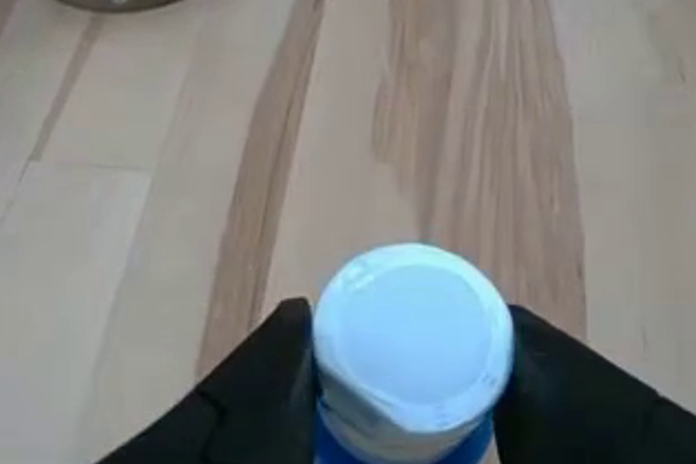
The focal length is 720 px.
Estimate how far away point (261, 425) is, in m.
0.068
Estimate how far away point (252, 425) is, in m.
0.068
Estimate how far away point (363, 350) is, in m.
0.090
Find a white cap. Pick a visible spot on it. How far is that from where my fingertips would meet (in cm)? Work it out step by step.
Where the fingertips would meet: at (410, 334), depth ~ 10.9 cm
White cap: at (414, 336), depth ~ 9.1 cm
Ahead = object depth - fingertip depth = 9.1 - 10.9 = -1.8 cm
Right of the fingertips ~ -0.1 cm
Down from the fingertips ~ -0.3 cm
Total distance = sqrt(ahead**2 + right**2 + down**2) = sqrt((-1.8)**2 + (-0.1)**2 + (-0.3)**2) = 1.8 cm
